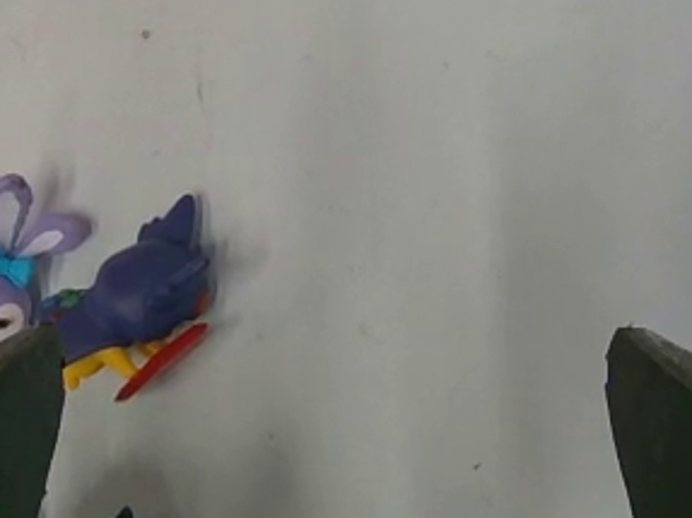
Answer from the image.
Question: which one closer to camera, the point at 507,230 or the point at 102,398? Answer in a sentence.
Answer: The point at 507,230 is closer.

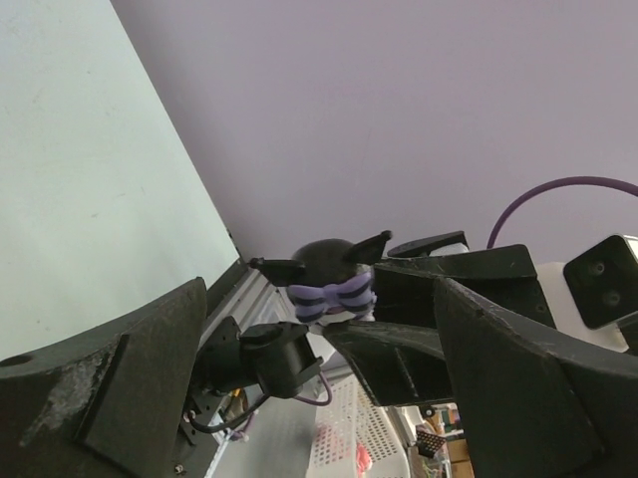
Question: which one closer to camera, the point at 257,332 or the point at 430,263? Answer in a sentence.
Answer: The point at 430,263 is closer.

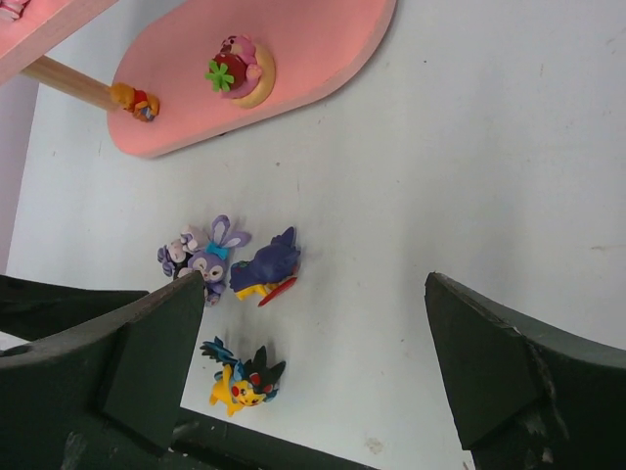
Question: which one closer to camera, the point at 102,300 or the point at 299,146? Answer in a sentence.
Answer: The point at 102,300 is closer.

